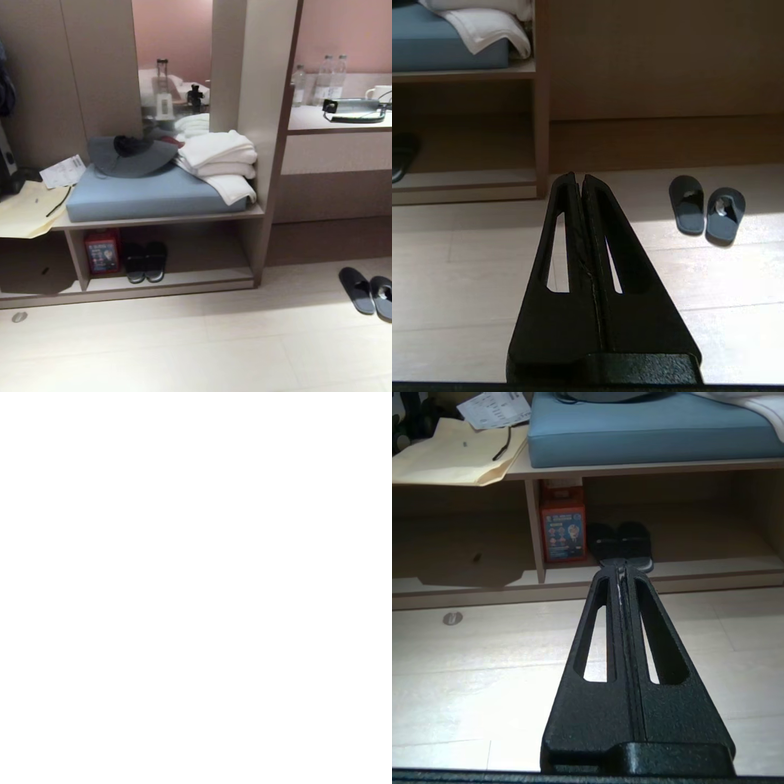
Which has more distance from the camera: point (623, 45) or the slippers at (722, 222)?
point (623, 45)
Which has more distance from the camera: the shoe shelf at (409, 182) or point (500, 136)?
point (500, 136)
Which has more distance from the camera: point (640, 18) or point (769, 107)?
point (769, 107)
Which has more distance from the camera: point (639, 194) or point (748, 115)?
point (748, 115)
